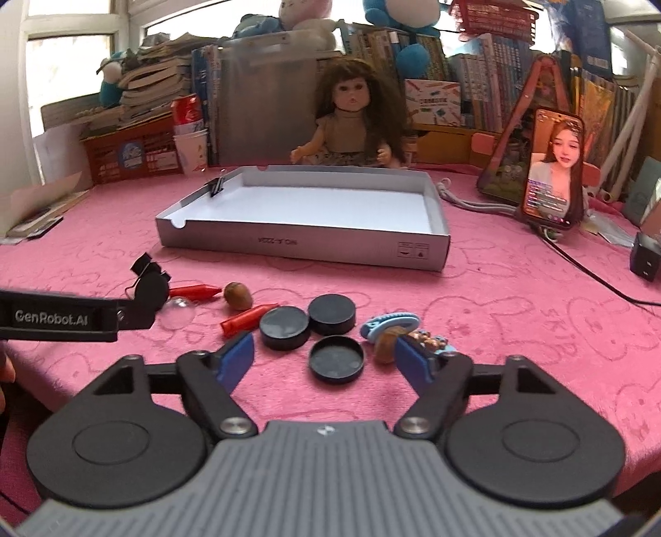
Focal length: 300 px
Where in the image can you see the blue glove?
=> not in the image
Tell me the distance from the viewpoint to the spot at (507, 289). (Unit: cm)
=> 23.8
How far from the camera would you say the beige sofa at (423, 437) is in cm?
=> not in frame
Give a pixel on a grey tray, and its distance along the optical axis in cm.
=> (302, 246), 28.0 centimetres
